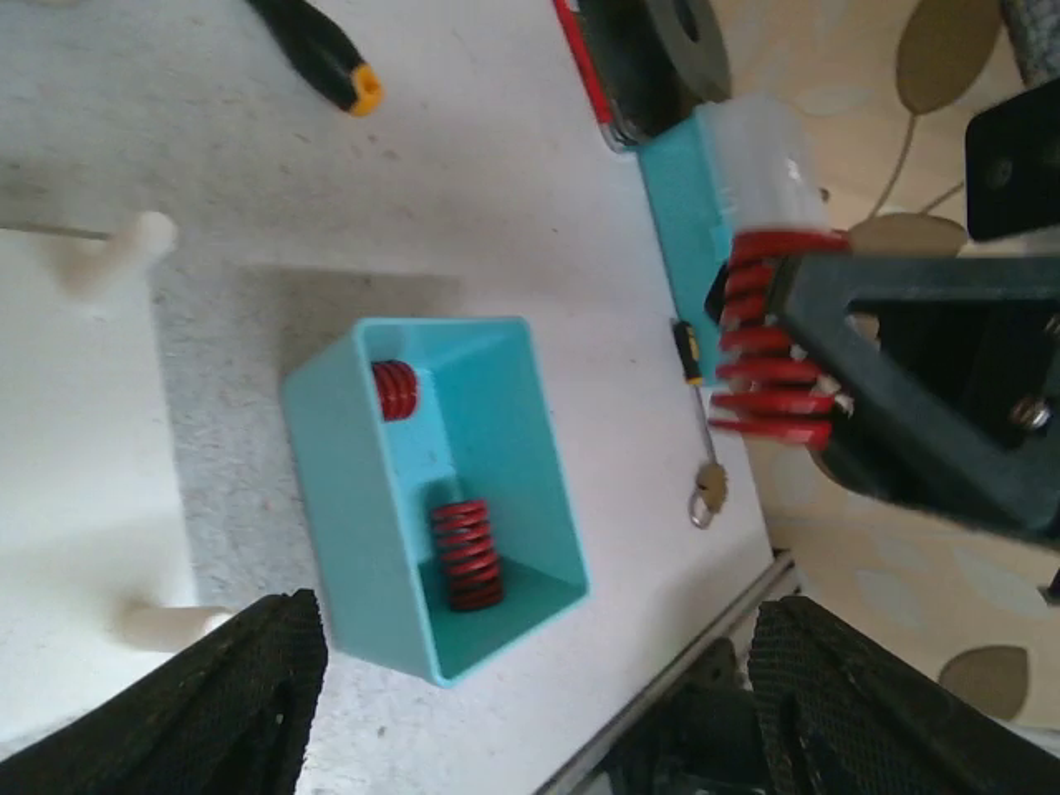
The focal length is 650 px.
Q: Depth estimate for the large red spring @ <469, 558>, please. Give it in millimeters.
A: Approx. 326 millimeters.
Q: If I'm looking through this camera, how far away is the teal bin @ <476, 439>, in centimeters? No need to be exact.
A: Approx. 35 centimeters.
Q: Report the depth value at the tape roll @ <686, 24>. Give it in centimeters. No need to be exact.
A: Approx. 65 centimeters.
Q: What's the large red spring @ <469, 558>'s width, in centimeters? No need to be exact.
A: Approx. 3 centimeters.
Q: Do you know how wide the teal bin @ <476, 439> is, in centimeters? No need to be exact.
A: Approx. 12 centimeters.
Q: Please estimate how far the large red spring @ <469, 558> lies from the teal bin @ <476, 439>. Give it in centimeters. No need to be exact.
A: Approx. 6 centimeters.
